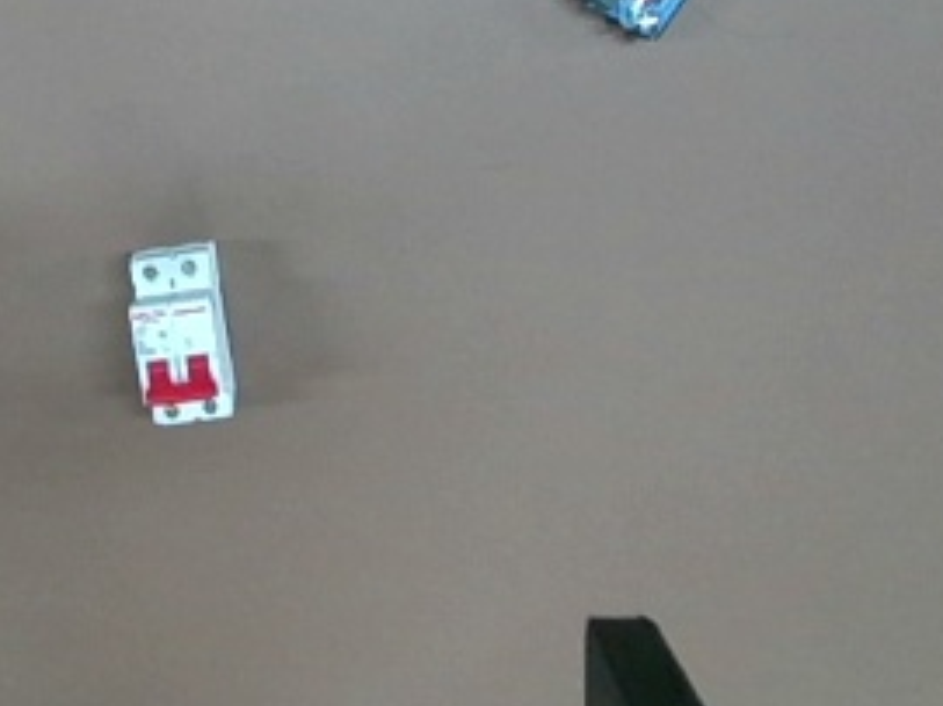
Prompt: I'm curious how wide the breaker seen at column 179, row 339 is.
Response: ~0.042 m

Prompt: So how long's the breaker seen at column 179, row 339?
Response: ~0.077 m

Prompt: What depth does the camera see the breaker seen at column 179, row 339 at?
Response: ~0.583 m

